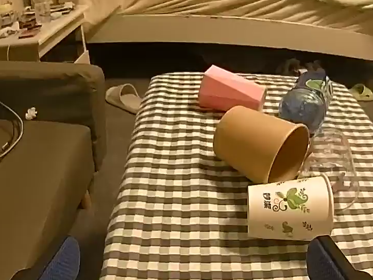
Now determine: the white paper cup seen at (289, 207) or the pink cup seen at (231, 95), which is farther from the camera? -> The pink cup.
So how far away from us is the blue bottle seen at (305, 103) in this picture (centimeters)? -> 43.9 cm.
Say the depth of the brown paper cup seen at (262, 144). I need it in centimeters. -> 33.0 cm.
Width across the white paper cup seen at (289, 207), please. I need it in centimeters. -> 5.8 cm.
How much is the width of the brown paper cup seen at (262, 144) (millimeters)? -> 76 mm.
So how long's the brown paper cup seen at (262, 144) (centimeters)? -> 11.4 cm.
